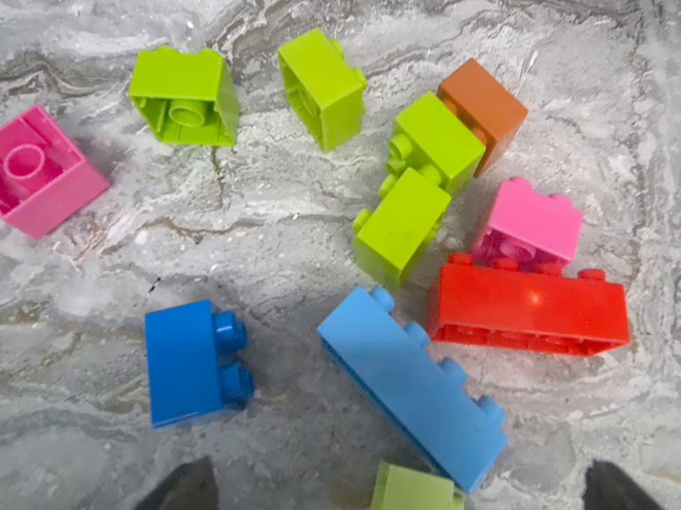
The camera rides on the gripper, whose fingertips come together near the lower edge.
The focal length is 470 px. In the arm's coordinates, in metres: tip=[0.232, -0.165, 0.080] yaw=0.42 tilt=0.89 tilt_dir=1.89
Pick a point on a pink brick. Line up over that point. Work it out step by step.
Pink brick: at (27, 168)
Where the gripper would land: (381, 479)
Gap right in the image ≈ -0.129 m
Gap up in the image ≈ 0.095 m
Image right, in the arm's axes = (cos(yaw), sin(yaw)) = (cos(0.42), sin(0.42)) = (0.913, 0.408)
Image up, in the arm's axes = (-sin(yaw), cos(yaw)) = (-0.408, 0.913)
Move = gap right × image right + gap up × image up = -0.129 × (0.913, 0.408) + 0.095 × (-0.408, 0.913) = (-0.157, 0.034) m
New position = tip + move = (0.232, -0.165) + (-0.157, 0.034) = (0.075, -0.131) m
Distance to move = √((-0.157)² + 0.034²) = 0.161 m
Lined up before moving (within 0.02 m)? 0.161 ≥ 0.02, so no
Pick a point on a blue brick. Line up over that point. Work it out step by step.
Blue brick: at (453, 428)
Where the gripper would land: (381, 479)
Gap right in the image ≈ 0.022 m
Gap up in the image ≈ 0.012 m
Image right, in the arm's axes = (cos(yaw), sin(yaw)) = (cos(0.42), sin(0.42)) = (0.913, 0.408)
Image up, in the arm's axes = (-sin(yaw), cos(yaw)) = (-0.408, 0.913)
Move = gap right × image right + gap up × image up = 0.022 × (0.913, 0.408) + 0.012 × (-0.408, 0.913) = (0.015, 0.020) m
New position = tip + move = (0.232, -0.165) + (0.015, 0.020) = (0.247, -0.145) m
Distance to move = √(0.015² + 0.020²) = 0.025 m
Lined up before moving (within 0.02 m)? 0.025 ≥ 0.02, so no
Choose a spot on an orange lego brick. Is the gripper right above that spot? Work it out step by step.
Orange lego brick: at (476, 98)
Where the gripper would land: (381, 479)
Gap right in the image ≈ 0.036 m
Gap up in the image ≈ 0.124 m
Image right, in the arm's axes = (cos(yaw), sin(yaw)) = (cos(0.42), sin(0.42)) = (0.913, 0.408)
Image up, in the arm's axes = (-sin(yaw), cos(yaw)) = (-0.408, 0.913)
Move = gap right × image right + gap up × image up = 0.036 × (0.913, 0.408) + 0.124 × (-0.408, 0.913) = (-0.018, 0.128) m
New position = tip + move = (0.232, -0.165) + (-0.018, 0.128) = (0.214, -0.037) m
Distance to move = √((-0.018)² + 0.128²) = 0.129 m
Lined up (within 0.02 m)? 0.129 ≥ 0.02, so no
